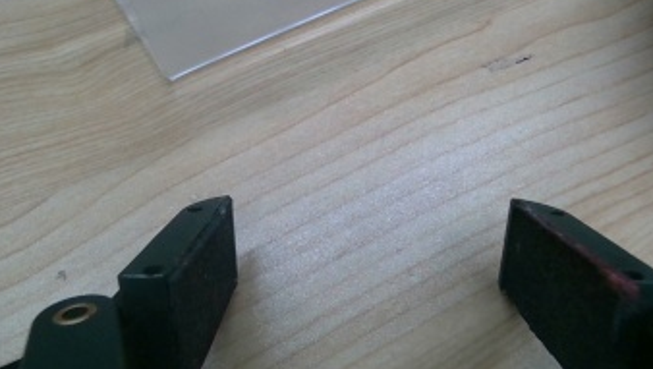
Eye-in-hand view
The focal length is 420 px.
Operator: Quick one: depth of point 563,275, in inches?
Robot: Its depth is about 3.5 in.
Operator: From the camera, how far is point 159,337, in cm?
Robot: I'd estimate 7.2 cm.
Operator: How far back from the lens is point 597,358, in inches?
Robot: Point 597,358 sits about 3.1 in away.
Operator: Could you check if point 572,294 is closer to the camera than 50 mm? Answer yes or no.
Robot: No
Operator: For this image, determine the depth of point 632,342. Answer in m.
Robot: Its depth is about 0.074 m.
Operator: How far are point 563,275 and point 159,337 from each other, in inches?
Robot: About 3.2 in.
